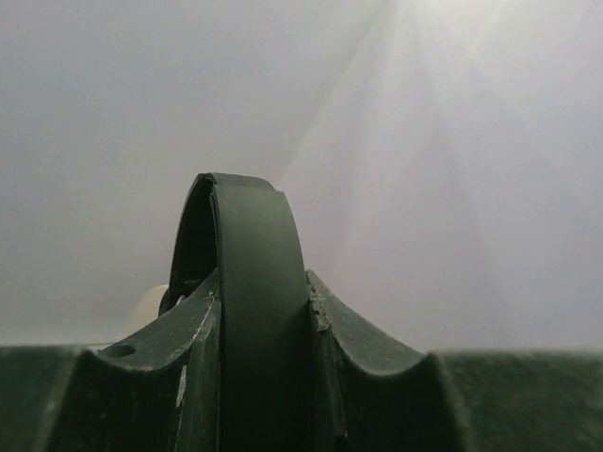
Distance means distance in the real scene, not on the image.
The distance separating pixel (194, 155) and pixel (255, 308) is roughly 27 inches.
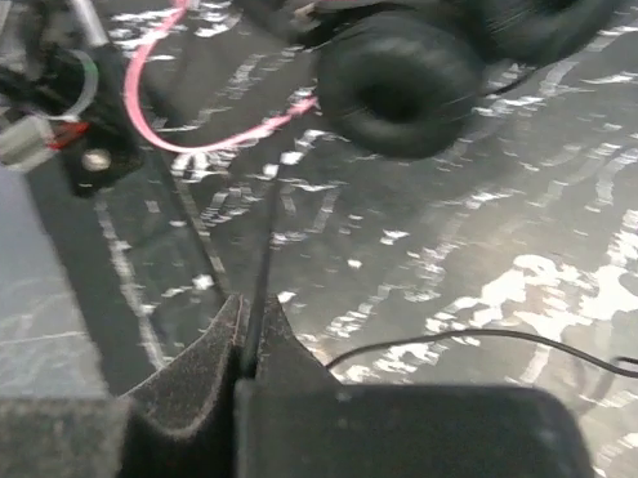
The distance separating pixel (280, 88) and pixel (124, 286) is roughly 8 inches.
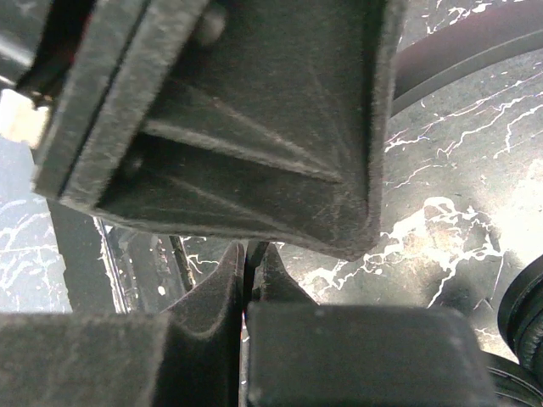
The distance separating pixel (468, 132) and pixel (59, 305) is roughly 15 inches.
